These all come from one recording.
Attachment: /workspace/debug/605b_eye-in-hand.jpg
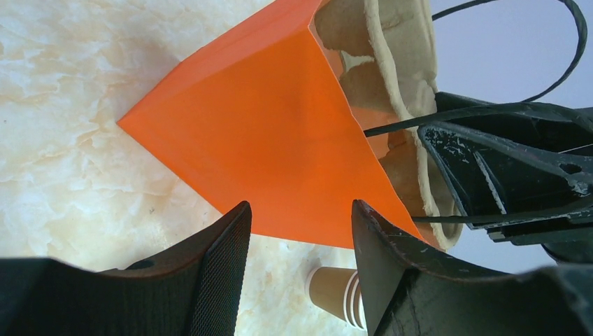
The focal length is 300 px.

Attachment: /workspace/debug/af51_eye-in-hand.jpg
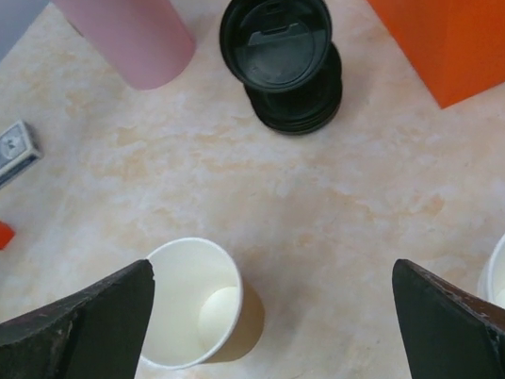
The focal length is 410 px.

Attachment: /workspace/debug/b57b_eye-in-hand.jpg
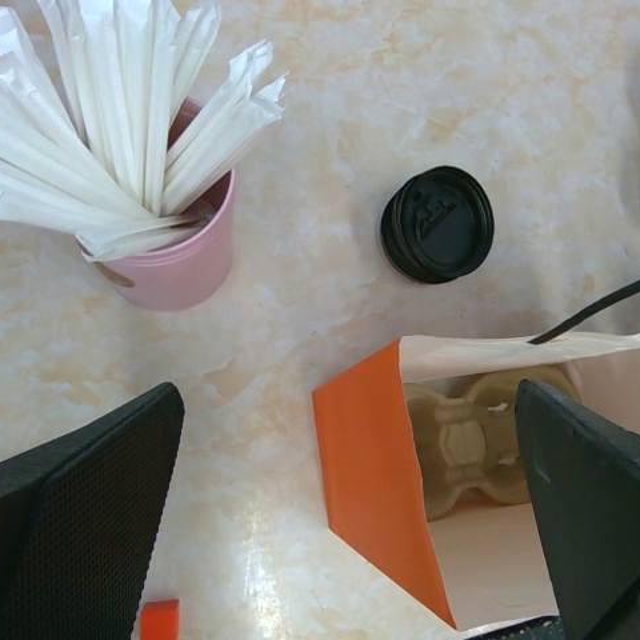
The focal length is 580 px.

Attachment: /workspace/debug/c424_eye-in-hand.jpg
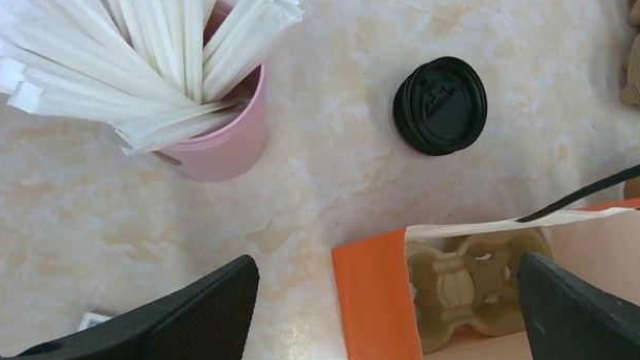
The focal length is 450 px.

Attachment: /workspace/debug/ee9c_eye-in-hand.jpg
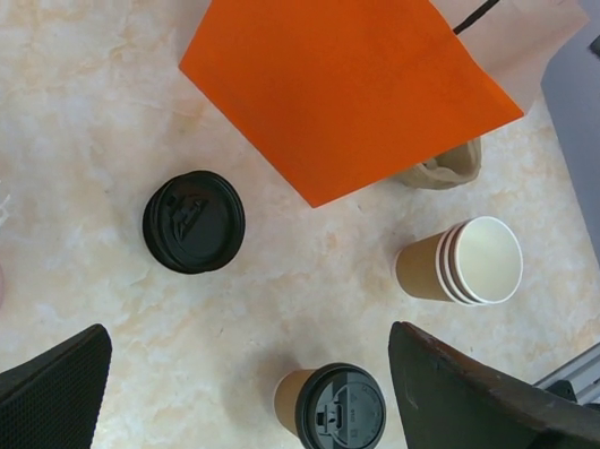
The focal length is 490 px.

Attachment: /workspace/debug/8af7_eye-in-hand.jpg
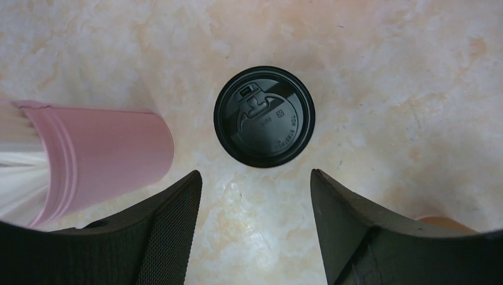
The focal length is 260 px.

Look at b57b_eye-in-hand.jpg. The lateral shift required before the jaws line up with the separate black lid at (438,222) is 7.5 centimetres to the right.
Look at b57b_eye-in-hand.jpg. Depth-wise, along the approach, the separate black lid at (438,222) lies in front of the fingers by 29.7 centimetres.
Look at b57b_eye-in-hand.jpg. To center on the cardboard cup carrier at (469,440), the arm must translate right.
